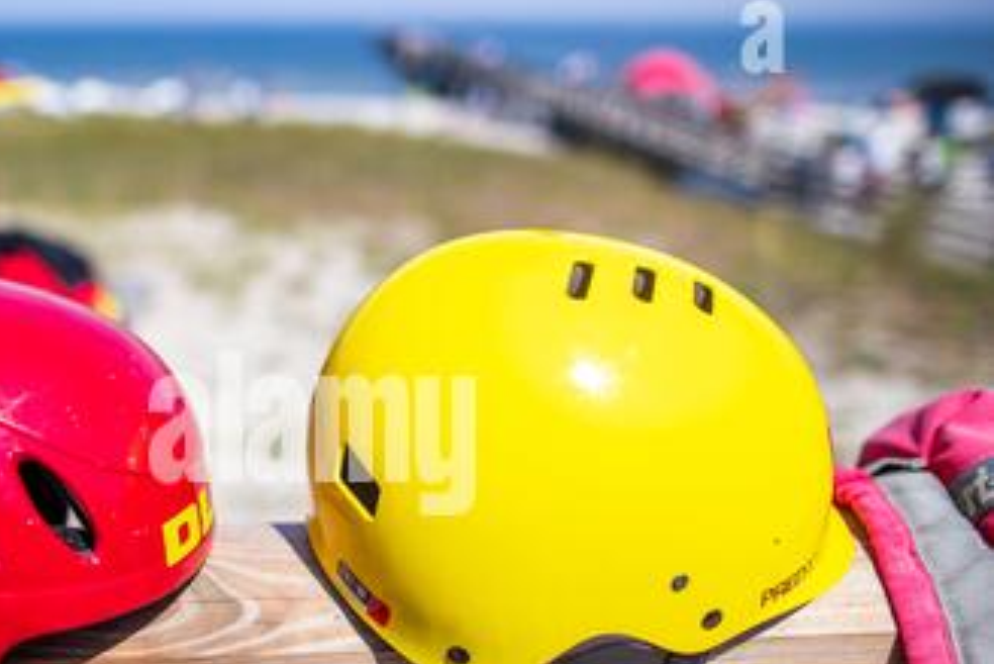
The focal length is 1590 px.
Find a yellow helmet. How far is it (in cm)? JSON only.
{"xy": [571, 480], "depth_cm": 75.8}
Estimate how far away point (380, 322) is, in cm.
82.0
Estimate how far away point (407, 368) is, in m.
0.793
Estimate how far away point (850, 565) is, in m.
0.843
